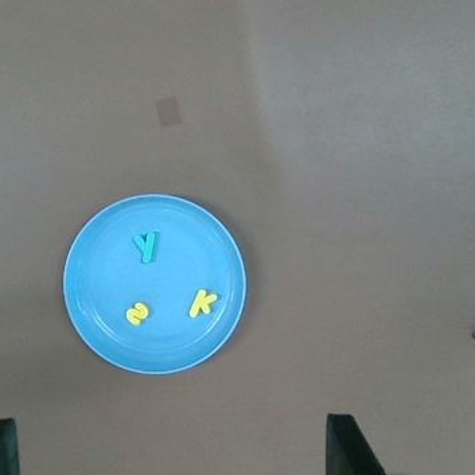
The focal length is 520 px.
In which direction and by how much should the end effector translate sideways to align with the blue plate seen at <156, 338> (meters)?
Left 0.048 m.
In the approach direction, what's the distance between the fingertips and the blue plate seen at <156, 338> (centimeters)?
Roughly 41.7 cm.
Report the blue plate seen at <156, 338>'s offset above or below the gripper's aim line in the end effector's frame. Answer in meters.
Down 0.098 m.
